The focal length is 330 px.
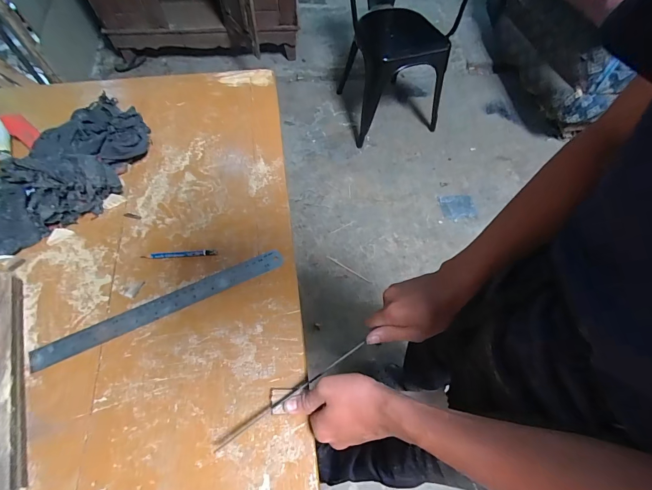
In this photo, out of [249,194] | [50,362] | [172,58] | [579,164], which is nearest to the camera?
[579,164]

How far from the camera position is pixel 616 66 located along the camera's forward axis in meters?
1.278

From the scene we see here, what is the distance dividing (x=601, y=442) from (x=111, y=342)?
504 millimetres

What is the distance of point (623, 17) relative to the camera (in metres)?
0.236

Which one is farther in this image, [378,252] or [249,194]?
[378,252]

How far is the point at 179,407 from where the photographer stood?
1.262ft

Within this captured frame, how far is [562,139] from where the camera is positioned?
5.627ft

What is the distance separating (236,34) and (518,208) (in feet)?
5.754

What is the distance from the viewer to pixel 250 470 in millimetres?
359

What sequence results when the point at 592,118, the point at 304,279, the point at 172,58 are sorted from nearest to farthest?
the point at 304,279, the point at 592,118, the point at 172,58

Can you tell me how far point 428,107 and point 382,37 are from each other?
1.791 ft

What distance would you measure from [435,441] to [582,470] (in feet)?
0.340

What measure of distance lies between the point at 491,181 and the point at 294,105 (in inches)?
41.46

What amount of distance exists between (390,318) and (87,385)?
0.370 m

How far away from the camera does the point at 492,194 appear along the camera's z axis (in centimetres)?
152.5

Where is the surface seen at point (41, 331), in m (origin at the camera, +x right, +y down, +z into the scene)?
(-0.357, 0.109, 0.417)

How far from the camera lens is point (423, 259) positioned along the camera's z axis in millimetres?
1367

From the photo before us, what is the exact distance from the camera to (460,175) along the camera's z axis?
1.584m

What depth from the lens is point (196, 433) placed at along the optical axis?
14.67 inches

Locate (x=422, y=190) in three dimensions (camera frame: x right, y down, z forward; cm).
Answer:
(44.6, -25.2, 153.6)

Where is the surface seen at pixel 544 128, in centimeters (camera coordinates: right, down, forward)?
(115.6, -61.4, 175.1)

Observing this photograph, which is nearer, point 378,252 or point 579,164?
point 579,164
